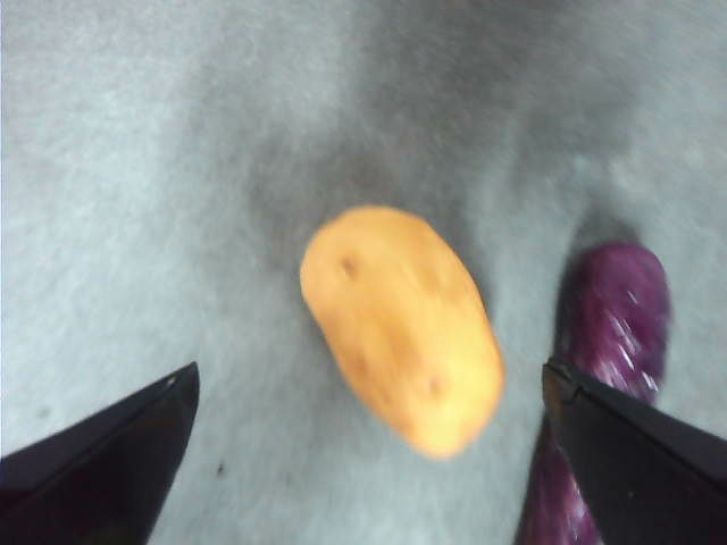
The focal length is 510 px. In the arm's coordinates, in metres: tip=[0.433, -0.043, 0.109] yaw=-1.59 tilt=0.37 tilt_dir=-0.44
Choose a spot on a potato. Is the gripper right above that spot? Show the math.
Potato: at (400, 326)
Where the gripper would land: (351, 348)
Error right in the image ~ 0.016 m
Error up in the image ~ 0.008 m
Image right, in the arm's axes = (cos(yaw), sin(yaw)) = (cos(-1.59), sin(-1.59)) = (-0.019, -1.000)
Image up, in the arm's axes = (-sin(yaw), cos(yaw)) = (1.000, -0.019)
Move = error right * image right + error up * image up = 0.016 * (-0.019, -1.000) + 0.008 * (1.000, -0.019) = (0.008, -0.016) m
New position = tip + move = (0.433, -0.043) + (0.008, -0.016) = (0.441, -0.059) m
Distance to move = sqrt(0.008**2 + (-0.016)**2) = 0.018 m
Lined up (within 0.02 m)? 0.018 < 0.02, so yes
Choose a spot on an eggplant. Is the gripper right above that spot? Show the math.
Eggplant: at (608, 335)
Where the gripper would land: (351, 348)
Error right in the image ~ 0.105 m
Error up in the image ~ 0.000 m
Image right, in the arm's axes = (cos(yaw), sin(yaw)) = (cos(-1.59), sin(-1.59)) = (-0.019, -1.000)
Image up, in the arm's axes = (-sin(yaw), cos(yaw)) = (1.000, -0.019)
Move = error right * image right + error up * image up = 0.105 * (-0.019, -1.000) + 0.000 * (1.000, -0.019) = (-0.002, -0.105) m
New position = tip + move = (0.433, -0.043) + (-0.002, -0.105) = (0.431, -0.148) m
Distance to move = sqrt((-0.002)**2 + (-0.105)**2) = 0.105 m
Lined up (within 0.02 m)? 0.105 >= 0.02, so no
